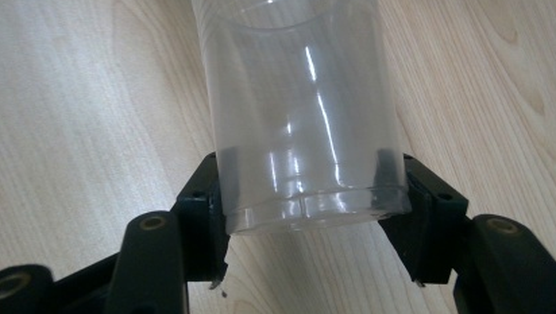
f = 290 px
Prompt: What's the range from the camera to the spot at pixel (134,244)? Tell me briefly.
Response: Roughly 5.9 cm.

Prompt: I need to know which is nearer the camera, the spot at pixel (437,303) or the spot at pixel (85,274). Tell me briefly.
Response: That's the spot at pixel (85,274).

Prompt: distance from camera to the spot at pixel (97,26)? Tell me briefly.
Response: Somewhere near 15.2 cm.

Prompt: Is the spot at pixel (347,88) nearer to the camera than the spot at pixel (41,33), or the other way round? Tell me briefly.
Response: Going with the spot at pixel (347,88).

